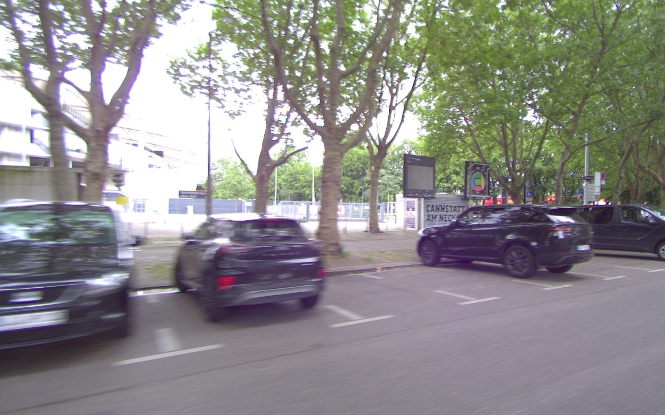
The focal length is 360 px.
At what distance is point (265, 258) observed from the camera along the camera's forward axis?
4949 mm

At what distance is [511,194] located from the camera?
28342mm

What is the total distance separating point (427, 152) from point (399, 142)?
108ft

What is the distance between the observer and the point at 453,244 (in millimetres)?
10206

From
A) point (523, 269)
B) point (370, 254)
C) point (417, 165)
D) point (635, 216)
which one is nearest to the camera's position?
point (523, 269)

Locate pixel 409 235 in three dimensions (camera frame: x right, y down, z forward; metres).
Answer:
(4.21, 1.46, 19.59)

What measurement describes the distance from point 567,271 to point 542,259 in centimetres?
151

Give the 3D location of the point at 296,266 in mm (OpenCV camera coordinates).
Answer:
(-517, 828, 5240)

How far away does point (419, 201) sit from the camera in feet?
85.0

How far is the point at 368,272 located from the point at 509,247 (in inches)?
140

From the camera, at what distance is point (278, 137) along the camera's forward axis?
730 inches

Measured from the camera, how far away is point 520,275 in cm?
870

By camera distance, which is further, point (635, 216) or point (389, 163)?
point (389, 163)

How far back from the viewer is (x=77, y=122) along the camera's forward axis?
14274mm

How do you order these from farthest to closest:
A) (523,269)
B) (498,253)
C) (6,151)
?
1. (6,151)
2. (498,253)
3. (523,269)

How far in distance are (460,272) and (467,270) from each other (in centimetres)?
34

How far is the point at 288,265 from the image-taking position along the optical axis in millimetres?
5120

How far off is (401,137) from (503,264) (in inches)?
2202

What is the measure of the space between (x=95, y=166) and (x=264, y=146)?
6991mm

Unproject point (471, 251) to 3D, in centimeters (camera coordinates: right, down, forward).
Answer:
(387, 119, 998)

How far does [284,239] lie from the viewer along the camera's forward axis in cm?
521

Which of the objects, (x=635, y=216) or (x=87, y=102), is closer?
(x=635, y=216)
